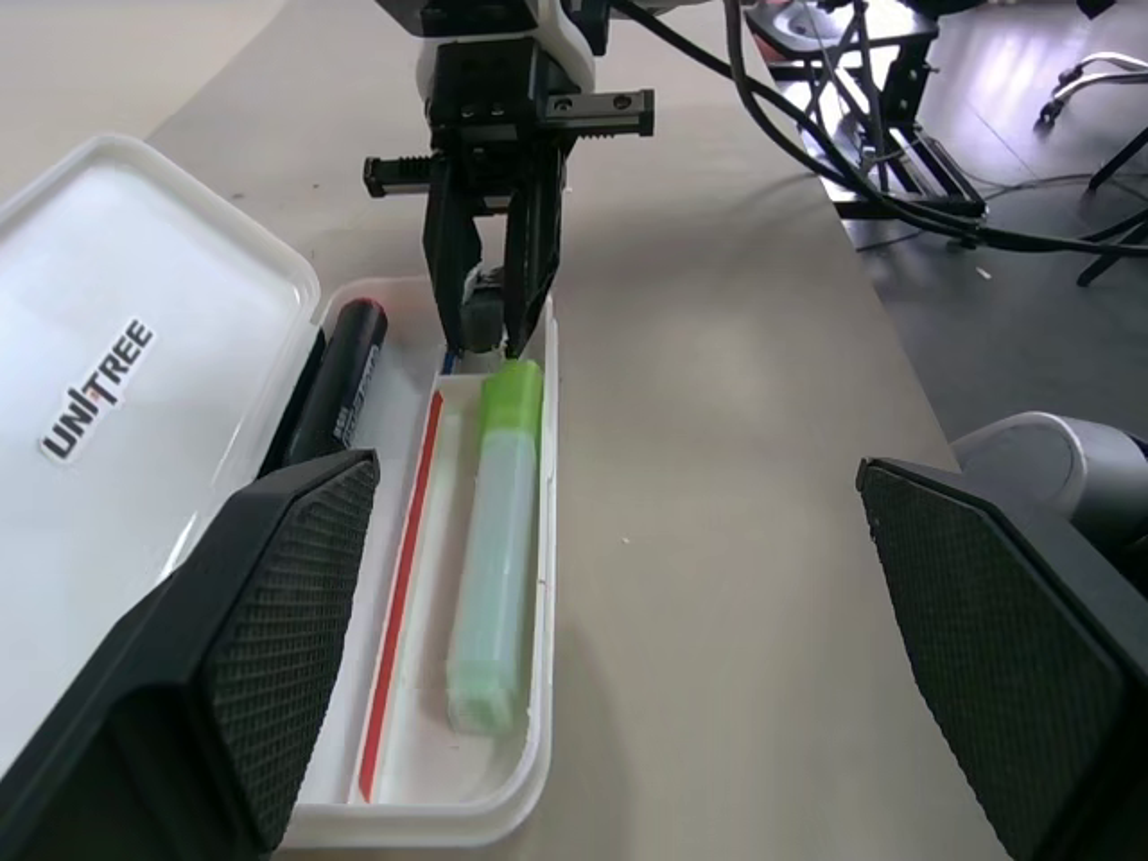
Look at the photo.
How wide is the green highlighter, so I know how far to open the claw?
16 mm
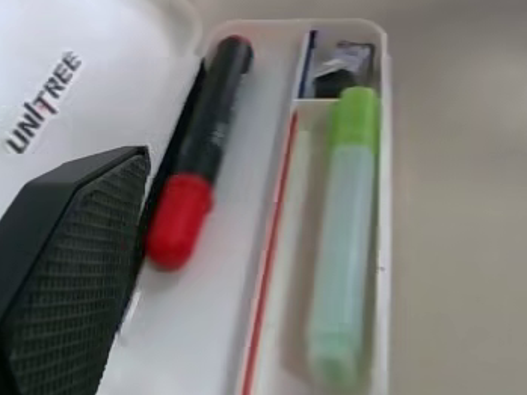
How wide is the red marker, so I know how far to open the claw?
16 mm
